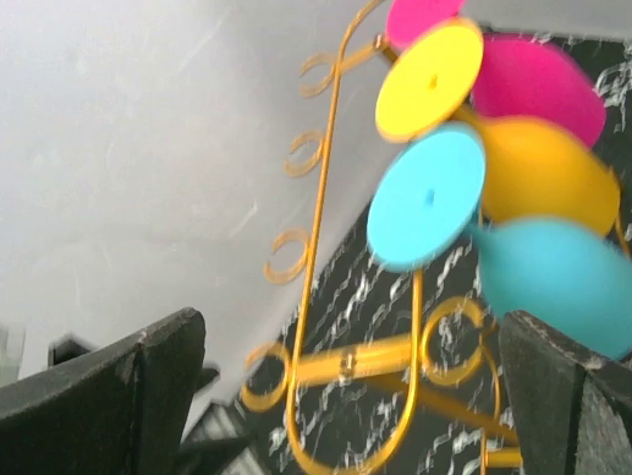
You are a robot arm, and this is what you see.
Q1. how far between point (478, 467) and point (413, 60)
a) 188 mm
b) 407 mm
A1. b)

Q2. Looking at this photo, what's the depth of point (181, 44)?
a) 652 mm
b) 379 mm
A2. a)

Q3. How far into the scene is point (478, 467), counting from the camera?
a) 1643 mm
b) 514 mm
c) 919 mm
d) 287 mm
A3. b)

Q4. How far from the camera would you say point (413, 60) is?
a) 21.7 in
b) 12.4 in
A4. b)

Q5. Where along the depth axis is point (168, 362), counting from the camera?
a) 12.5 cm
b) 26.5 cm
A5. a)

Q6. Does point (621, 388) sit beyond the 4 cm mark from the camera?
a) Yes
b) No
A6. a)

